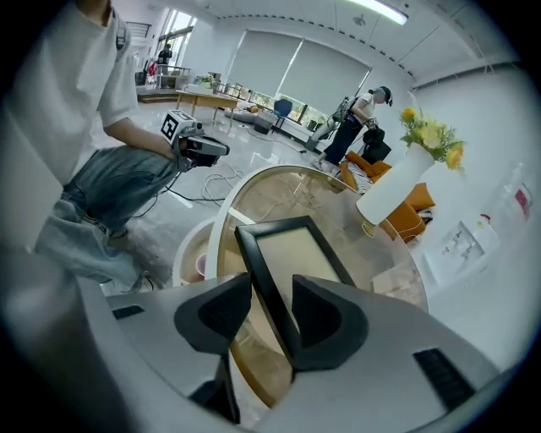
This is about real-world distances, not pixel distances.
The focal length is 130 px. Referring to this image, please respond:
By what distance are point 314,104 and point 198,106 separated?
2923 millimetres

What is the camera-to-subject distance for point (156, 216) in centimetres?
51.3

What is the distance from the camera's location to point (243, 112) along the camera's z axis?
242.2 centimetres

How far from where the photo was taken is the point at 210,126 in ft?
5.34

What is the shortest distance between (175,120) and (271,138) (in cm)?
242.7

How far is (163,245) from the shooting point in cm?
45.2

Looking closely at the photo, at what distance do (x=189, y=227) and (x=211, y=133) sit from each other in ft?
4.88

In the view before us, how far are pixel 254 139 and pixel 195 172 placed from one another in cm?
136.4

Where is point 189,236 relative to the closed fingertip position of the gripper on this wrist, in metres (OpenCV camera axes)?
(-0.251, 0.024, 0.254)

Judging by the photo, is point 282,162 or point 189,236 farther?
point 282,162

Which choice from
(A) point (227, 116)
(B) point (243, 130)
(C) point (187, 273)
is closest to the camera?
(C) point (187, 273)

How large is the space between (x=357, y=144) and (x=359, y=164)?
1172 millimetres

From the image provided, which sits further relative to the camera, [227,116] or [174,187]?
[227,116]

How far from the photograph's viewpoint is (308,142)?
290.3cm

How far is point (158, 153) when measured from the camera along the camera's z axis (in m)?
0.28

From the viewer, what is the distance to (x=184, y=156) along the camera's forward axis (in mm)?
282

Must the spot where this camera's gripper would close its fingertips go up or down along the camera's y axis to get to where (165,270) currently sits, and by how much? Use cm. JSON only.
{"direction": "down", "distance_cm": 17.9}

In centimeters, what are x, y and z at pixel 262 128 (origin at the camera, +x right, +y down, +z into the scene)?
(-18.2, -162.9, 223.6)

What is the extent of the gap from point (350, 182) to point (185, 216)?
1.53 metres

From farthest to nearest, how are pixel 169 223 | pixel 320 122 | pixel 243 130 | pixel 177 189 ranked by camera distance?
pixel 320 122 > pixel 243 130 > pixel 177 189 > pixel 169 223

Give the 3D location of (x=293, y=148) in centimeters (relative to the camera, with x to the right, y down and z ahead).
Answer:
(43.4, -126.1, 238.1)

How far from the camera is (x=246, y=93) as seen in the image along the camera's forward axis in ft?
9.68

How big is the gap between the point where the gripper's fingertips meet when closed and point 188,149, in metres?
0.34

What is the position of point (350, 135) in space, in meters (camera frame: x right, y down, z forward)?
(0.999, -0.970, 1.346)

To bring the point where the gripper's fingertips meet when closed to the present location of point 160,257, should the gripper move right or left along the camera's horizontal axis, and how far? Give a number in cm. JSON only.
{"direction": "left", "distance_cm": 45.6}

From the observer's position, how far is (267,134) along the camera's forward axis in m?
2.39
